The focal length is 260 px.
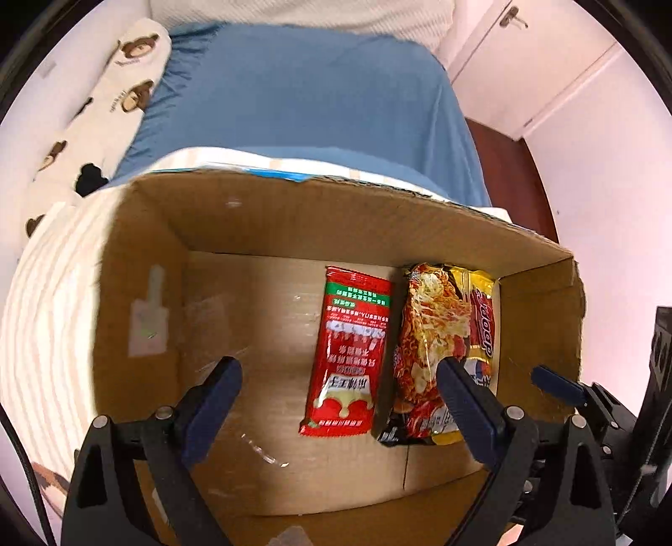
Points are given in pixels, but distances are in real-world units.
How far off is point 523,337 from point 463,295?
109mm

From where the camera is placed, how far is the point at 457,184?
722 mm

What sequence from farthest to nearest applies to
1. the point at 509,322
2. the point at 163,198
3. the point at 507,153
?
the point at 507,153 → the point at 509,322 → the point at 163,198

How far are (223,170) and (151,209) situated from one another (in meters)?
0.053

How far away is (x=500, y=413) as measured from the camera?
0.204ft

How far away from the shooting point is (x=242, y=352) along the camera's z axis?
0.183 m

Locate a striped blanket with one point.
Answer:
(50,318)

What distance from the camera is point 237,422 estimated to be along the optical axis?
0.173m

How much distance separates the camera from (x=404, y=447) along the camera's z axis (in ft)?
0.672

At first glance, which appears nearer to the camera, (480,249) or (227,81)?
(480,249)

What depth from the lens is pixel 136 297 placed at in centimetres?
10.6

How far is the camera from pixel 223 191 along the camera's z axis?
0.105m

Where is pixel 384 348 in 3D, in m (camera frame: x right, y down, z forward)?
(0.045, 0.056, 0.211)

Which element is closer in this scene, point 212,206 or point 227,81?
point 212,206

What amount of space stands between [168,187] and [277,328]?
13.0 cm

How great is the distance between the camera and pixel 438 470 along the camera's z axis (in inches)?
8.09

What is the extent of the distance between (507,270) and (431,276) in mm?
99

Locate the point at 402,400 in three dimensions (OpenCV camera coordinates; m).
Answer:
(0.057, 0.094, 0.187)
